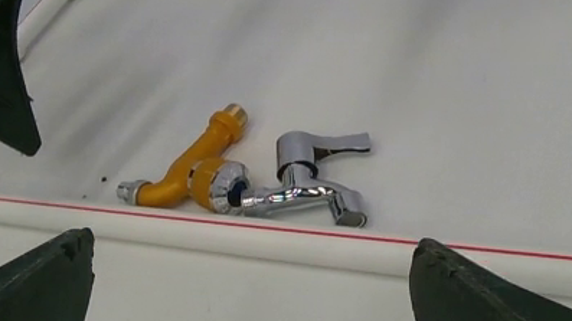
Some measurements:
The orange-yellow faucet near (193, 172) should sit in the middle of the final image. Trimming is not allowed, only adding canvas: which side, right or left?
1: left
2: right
1: left
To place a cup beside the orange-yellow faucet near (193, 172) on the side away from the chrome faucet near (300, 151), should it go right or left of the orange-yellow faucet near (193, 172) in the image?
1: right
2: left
2: left
